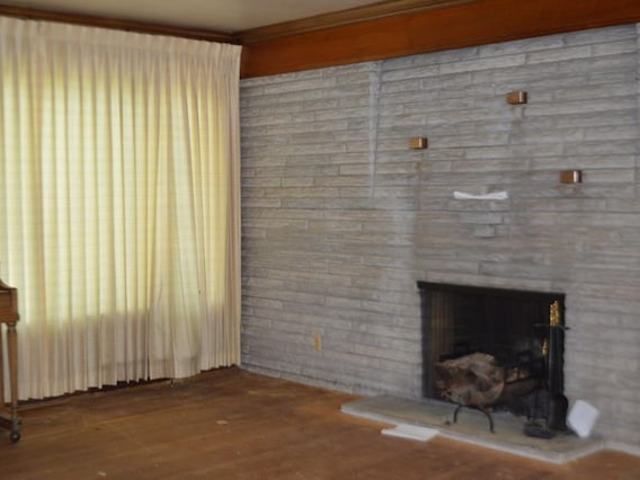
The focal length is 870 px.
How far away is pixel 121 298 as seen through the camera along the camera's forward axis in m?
5.65

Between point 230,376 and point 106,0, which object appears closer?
point 106,0

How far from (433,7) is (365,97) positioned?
73 centimetres

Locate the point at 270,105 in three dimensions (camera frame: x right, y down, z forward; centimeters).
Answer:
(-34, -94, 605)

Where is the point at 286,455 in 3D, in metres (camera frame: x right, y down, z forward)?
(-0.17, 1.07, 4.31)

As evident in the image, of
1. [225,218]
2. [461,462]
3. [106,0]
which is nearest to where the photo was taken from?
[461,462]

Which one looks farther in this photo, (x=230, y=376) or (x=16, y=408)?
(x=230, y=376)

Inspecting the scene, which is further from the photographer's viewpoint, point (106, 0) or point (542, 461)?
point (106, 0)

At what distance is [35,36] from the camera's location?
5.18 metres

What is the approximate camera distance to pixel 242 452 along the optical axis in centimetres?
437

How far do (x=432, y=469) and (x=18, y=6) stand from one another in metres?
3.58

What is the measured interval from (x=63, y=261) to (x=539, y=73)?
3.04 metres

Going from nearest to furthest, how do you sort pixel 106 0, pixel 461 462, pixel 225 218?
pixel 461 462 → pixel 106 0 → pixel 225 218

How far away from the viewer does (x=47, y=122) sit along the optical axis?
209 inches

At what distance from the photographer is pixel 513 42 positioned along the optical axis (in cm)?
467

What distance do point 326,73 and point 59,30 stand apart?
5.54ft

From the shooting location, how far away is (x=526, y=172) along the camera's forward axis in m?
4.66

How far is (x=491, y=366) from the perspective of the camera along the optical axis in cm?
465

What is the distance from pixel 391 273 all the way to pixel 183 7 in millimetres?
2066

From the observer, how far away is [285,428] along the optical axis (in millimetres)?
4804

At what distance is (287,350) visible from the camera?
601 cm

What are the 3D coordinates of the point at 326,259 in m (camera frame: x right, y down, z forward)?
(0.04, 0.13, 5.73)

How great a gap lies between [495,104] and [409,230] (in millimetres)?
936
